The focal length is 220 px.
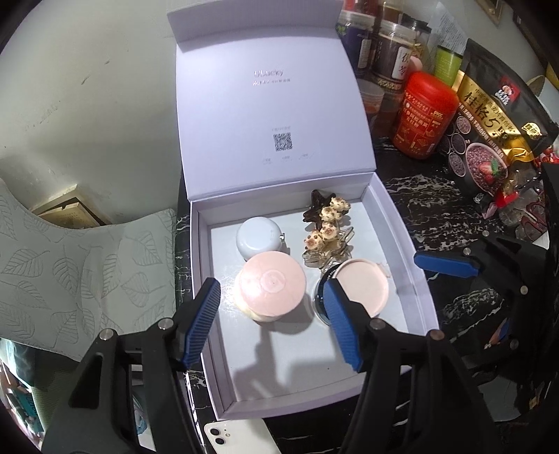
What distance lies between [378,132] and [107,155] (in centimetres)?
62.9

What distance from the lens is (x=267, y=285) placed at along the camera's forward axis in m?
0.152

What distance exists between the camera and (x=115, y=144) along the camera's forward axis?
0.396 m

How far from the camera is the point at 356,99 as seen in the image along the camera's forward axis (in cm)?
22.1

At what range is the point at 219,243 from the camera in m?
0.257

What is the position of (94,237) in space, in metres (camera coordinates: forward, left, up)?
(0.545, 0.612, -0.045)

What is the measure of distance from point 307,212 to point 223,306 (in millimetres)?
142

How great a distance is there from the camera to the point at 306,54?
8.15 inches

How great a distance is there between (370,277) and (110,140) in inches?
23.00

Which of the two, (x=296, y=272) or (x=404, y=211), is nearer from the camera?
(x=296, y=272)

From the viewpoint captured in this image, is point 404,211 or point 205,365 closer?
point 205,365

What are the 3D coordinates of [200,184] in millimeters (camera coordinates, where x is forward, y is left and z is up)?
(220, 78, 43)

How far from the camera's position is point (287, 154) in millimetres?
224

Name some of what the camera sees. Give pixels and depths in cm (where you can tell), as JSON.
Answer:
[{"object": "open white box", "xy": [419, 279], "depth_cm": 18.2}, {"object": "pink-lidded cream jar", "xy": [269, 286], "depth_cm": 15.2}, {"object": "pink compact", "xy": [361, 286], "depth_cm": 18.0}, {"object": "red canister", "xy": [424, 115], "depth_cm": 25.3}, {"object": "leaf-patterned cushion", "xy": [87, 272]}, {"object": "dark cereal bag", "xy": [489, 139]}]

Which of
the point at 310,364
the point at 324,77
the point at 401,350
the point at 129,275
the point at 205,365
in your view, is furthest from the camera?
the point at 129,275

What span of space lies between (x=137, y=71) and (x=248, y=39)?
0.250 metres

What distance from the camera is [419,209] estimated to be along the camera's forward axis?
11.13 inches

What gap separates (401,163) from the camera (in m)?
0.330
